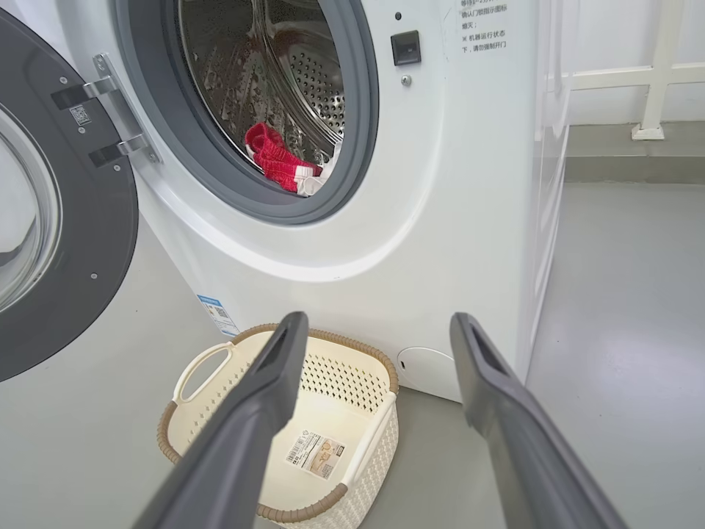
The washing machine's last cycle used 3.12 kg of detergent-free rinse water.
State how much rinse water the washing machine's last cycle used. 3.12 kg
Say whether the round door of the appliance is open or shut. Wide open
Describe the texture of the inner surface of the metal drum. Dotted with small round holes
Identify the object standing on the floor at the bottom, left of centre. It is a cream plastic basket with a brown rim.
Roughly how far is the spot at pixel (339, 428) from the white washing machine @ (456, 220) in the actual scene? Reply in plain English. Estimated: 38.1 cm.
Distance of the smooth grey floor @ (689, 330) relative to the spot at pixel (521, 330)? Reply in plain English. approx 38.6 cm
I need the depth offset of the spot at pixel (425, 450) relative to the white washing machine @ (456, 220), please. Reply in plain English. By about 15.8 cm.
